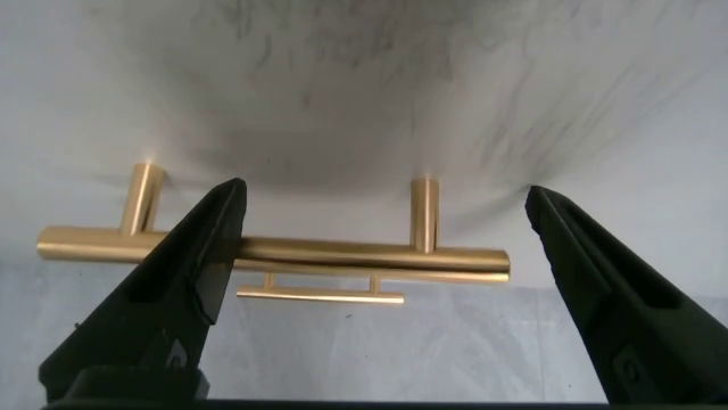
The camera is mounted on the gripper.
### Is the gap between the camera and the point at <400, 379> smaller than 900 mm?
yep

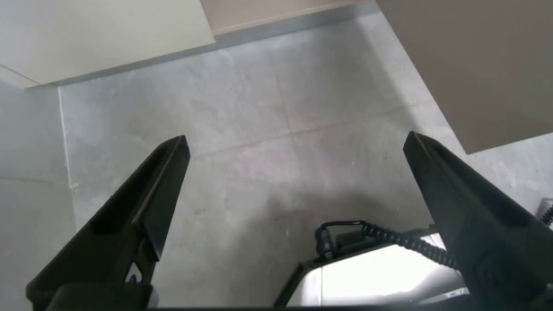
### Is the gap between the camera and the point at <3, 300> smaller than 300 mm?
nope

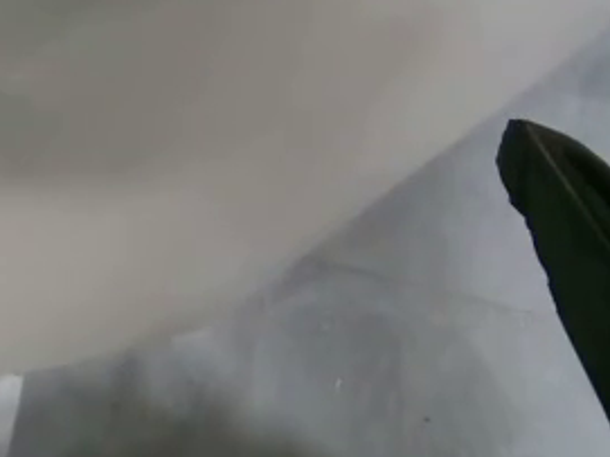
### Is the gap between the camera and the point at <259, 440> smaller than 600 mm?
nope

